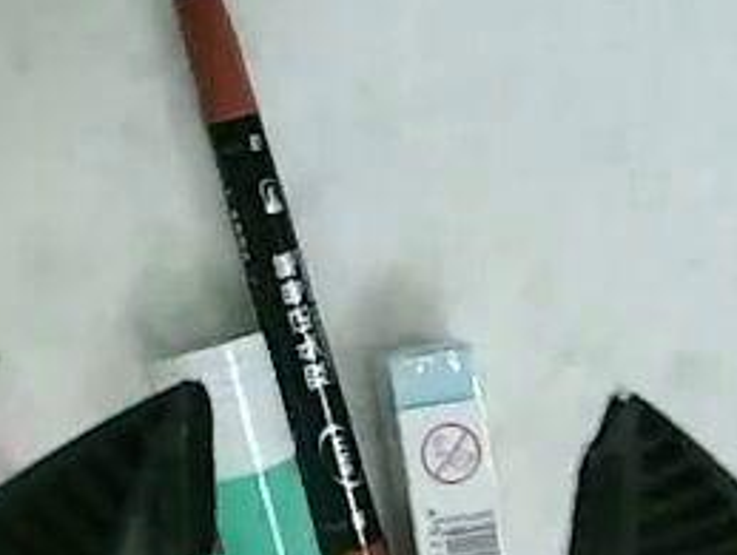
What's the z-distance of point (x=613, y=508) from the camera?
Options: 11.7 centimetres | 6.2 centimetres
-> 11.7 centimetres
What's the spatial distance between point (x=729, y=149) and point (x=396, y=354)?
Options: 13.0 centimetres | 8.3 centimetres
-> 8.3 centimetres
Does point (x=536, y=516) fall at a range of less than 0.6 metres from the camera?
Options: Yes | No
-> Yes
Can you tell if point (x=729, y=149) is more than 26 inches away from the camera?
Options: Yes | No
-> No
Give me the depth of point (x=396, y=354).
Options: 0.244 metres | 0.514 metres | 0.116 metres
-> 0.244 metres
